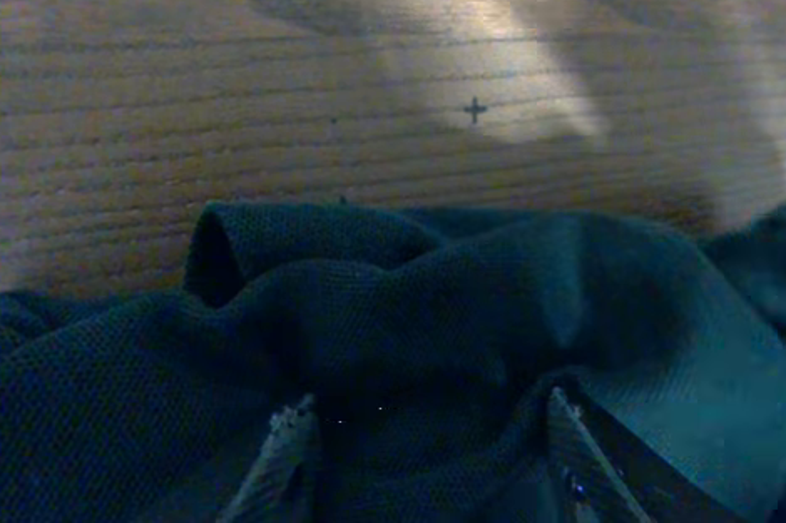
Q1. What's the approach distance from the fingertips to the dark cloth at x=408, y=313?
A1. around 6 mm

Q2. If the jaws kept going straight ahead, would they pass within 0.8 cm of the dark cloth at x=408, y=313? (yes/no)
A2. no

